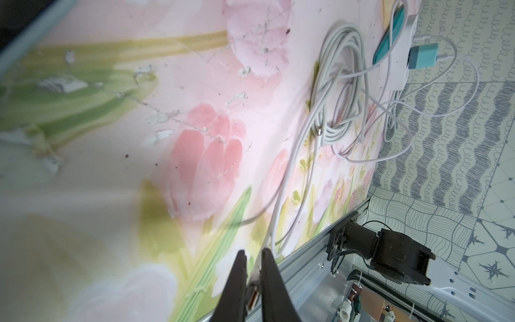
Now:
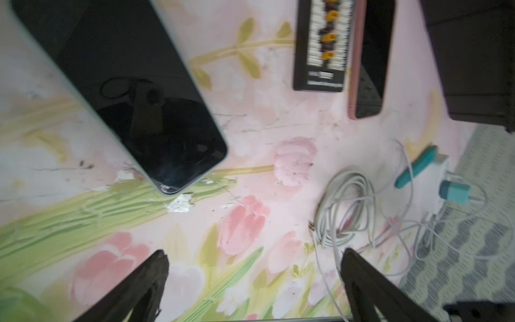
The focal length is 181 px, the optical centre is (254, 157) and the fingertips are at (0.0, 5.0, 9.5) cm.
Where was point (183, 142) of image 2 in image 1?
out of view
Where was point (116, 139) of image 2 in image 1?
out of view
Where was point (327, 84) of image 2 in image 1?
out of view
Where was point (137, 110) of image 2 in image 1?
out of view
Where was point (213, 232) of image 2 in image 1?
[150, 197]
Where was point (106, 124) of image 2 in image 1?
out of view
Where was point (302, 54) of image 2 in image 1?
out of view
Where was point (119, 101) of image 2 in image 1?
out of view
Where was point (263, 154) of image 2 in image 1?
[195, 2]
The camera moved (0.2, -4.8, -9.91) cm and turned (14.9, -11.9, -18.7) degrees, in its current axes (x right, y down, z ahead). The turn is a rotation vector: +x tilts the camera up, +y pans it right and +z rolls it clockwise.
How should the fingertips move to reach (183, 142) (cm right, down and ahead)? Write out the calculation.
Match in image 1: out of view, so can't triangulate
Estimated depth ≈ 15.9 cm
Right of the camera = (x - centre x) · depth / focal length = (183 - 254) · 15.9 / 181 = -6.2 cm
Down from the camera = (y - centre y) · depth / focal length = (142 - 157) · 15.9 / 181 = -1.3 cm
Offset = (right, down, depth) - fingertips = (-6.2, -1.3, 15.9) - (0.0, 5.0, 9.5) = (-6.2, -6.3, 6.4) cm
Would the fingertips close on that exact spot? no
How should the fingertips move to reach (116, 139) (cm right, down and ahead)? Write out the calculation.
Match in image 1: out of view, so can't triangulate
Estimated depth ≈ 13.8 cm
Right of the camera = (x - centre x) · depth / focal length = (116 - 254) · 13.8 / 181 = -10.5 cm
Down from the camera = (y - centre y) · depth / focal length = (139 - 157) · 13.8 / 181 = -1.4 cm
Offset = (right, down, depth) - fingertips = (-10.5, -1.4, 13.8) - (0.0, 5.0, 9.5) = (-10.5, -6.4, 4.3) cm
Would the fingertips close on that exact spot? no
